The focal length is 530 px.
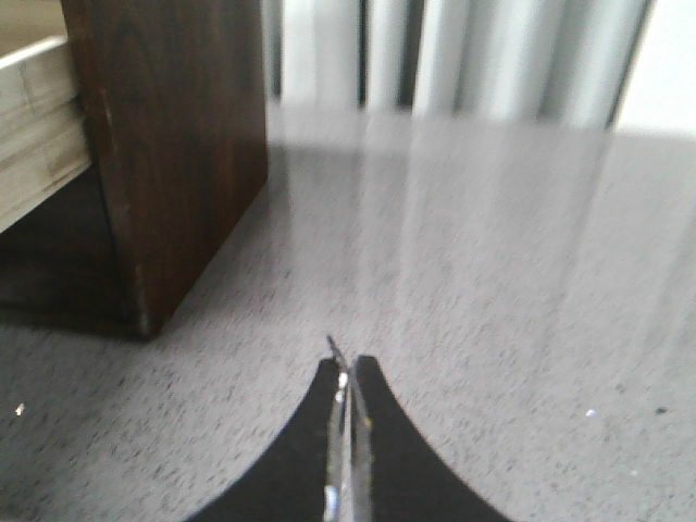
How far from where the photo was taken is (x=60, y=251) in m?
0.306

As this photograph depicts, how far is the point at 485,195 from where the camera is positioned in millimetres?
534

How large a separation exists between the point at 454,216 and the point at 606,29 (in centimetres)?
35.9

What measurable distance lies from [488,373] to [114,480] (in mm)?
207

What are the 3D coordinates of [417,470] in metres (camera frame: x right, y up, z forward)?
(0.009, -0.030, 0.073)

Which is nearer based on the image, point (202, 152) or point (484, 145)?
point (202, 152)

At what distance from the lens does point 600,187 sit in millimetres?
555

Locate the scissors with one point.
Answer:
(340, 434)

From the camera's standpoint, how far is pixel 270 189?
1.741 ft

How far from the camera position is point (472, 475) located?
10.26 inches

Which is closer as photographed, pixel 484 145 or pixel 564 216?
pixel 564 216

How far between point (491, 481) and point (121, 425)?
7.48 inches

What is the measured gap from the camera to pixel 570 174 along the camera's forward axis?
1.903 feet

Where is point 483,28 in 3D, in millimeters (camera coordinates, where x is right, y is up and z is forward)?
(171, 288, 699)

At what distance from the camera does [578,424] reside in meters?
0.289

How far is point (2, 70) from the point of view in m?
0.213

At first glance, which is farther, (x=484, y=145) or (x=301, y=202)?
(x=484, y=145)

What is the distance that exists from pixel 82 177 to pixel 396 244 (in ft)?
0.812
